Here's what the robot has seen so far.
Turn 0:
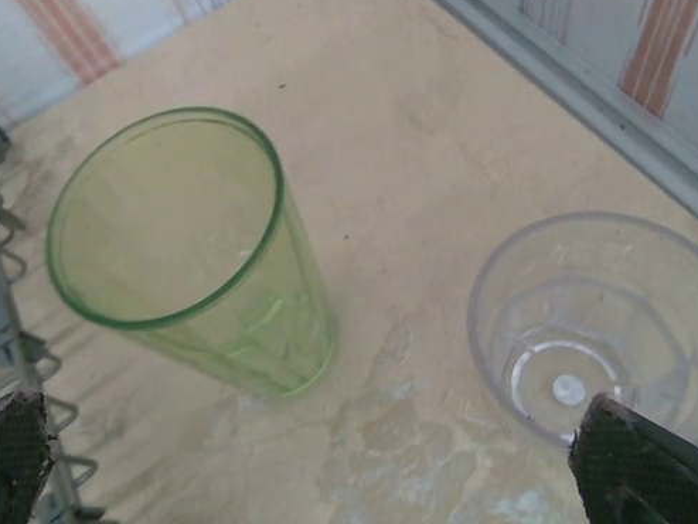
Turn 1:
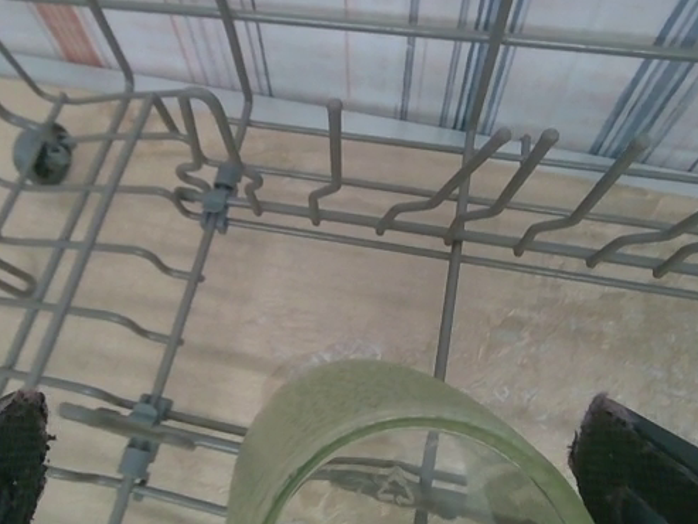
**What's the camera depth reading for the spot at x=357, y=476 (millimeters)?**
226 millimetres

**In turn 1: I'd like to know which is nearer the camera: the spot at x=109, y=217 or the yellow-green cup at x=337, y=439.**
the yellow-green cup at x=337, y=439

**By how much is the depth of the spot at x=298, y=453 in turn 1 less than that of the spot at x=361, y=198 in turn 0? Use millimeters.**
242 millimetres

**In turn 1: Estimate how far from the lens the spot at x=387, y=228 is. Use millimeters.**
274 millimetres

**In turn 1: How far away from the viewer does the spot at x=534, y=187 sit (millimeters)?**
297 millimetres

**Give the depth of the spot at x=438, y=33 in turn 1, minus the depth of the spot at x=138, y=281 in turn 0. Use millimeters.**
56 millimetres

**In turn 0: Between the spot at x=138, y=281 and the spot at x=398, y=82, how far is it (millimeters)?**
228 millimetres

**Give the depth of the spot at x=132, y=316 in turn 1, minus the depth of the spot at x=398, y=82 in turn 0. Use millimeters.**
-92 millimetres

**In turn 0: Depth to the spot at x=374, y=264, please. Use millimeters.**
309 millimetres

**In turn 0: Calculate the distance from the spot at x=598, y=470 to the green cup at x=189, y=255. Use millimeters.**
190 millimetres

